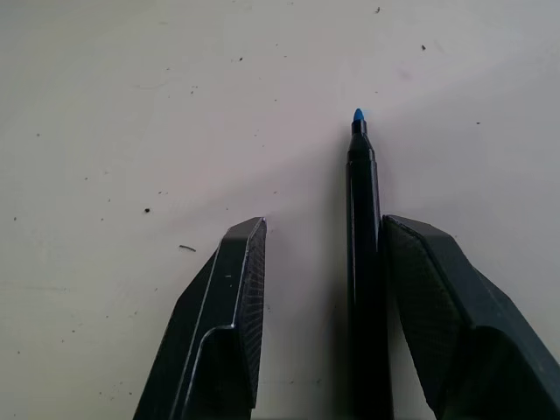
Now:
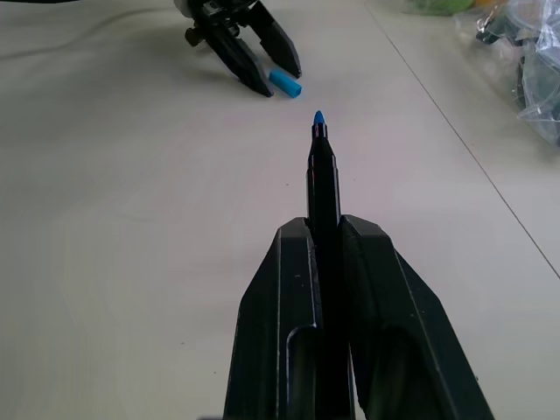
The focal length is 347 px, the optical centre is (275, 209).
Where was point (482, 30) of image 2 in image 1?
out of view
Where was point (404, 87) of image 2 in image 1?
out of view
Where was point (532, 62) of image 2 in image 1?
out of view
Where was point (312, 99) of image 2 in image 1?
out of view
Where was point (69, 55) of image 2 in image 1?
out of view
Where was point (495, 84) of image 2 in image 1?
out of view
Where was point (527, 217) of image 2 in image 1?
out of view
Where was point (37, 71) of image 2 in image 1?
out of view
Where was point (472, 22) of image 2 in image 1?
out of view
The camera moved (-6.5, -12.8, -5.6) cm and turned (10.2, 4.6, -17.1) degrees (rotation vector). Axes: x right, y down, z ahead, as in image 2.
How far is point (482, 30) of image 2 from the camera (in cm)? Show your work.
In image 1: out of view, so can't triangulate
Estimated depth ≈ 37.6 cm
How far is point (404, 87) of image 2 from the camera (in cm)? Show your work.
In image 1: out of view, so can't triangulate
Estimated depth ≈ 37.0 cm
